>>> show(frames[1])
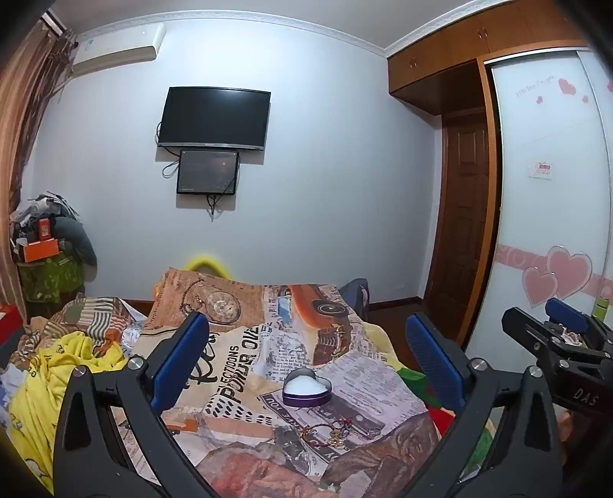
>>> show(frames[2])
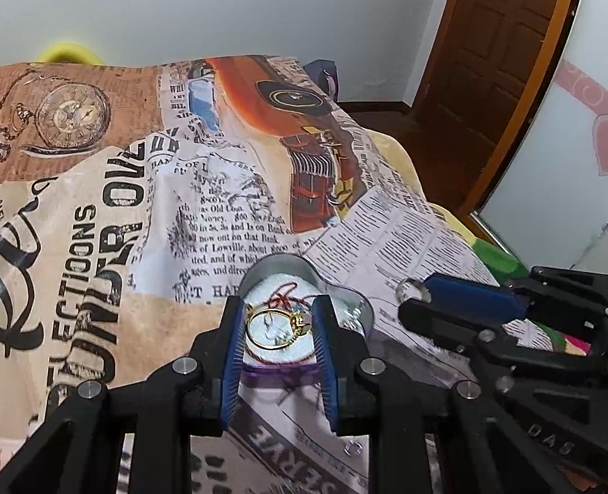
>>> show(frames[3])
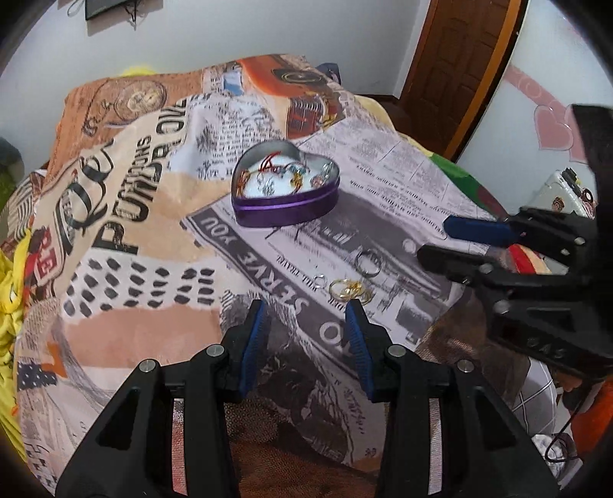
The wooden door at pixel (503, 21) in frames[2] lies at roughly 1.20 meters from the camera.
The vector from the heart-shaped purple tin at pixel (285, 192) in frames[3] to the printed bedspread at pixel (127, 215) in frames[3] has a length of 0.14 meters.
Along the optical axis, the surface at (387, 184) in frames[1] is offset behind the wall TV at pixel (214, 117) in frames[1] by 0.63 meters.
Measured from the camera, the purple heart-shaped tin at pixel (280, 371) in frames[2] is 0.19 meters away.
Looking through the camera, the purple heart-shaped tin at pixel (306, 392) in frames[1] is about 0.41 meters away.
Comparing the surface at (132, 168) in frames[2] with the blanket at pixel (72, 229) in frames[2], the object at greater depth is the surface at (132, 168) in frames[2].
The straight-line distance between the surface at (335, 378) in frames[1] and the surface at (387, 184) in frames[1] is 1.79 meters.
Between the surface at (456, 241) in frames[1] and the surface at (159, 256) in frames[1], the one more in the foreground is the surface at (159, 256) in frames[1].
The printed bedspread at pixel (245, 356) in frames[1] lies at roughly 0.52 meters from the camera.
